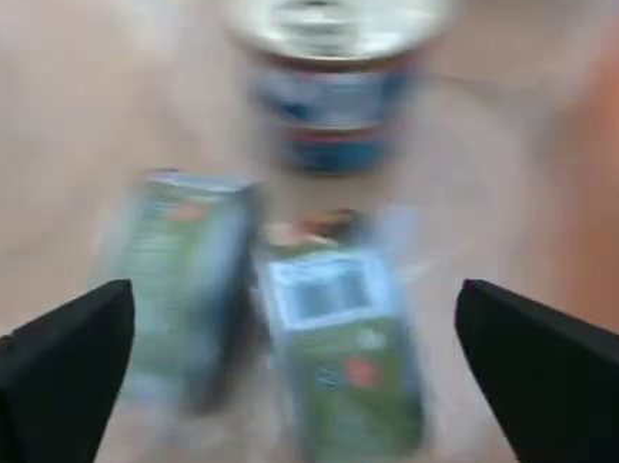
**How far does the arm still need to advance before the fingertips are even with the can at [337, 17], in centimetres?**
9.0 cm

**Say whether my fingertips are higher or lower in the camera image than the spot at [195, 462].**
higher

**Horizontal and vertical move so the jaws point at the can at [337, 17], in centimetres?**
2.2 cm to the right, 6.6 cm up

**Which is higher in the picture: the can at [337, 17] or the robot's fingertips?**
the can at [337, 17]

